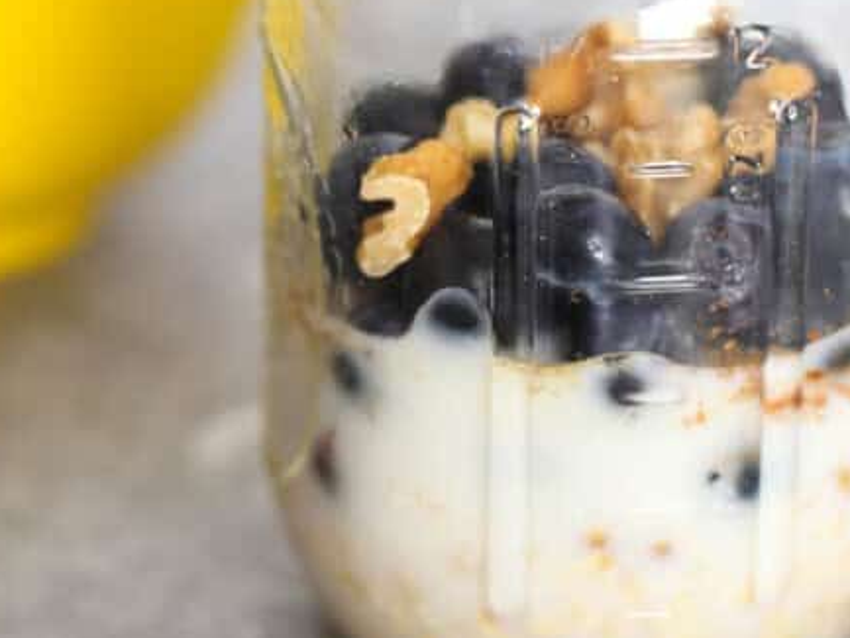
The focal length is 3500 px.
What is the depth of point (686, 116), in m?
0.358
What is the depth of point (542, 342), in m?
0.359
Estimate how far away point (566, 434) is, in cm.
36.0
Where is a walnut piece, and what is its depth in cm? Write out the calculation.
Position in the image: (409, 201)
Opposite edges: (362, 271), (448, 144)
Size in pixels = √((448 − 362)² + (271 − 144)²) = 153 px
Actual size ≈ 1.6 cm
Depth = focal length × actual size / size in pixels = 3500 × 1.6 / 153 = 36.6 cm
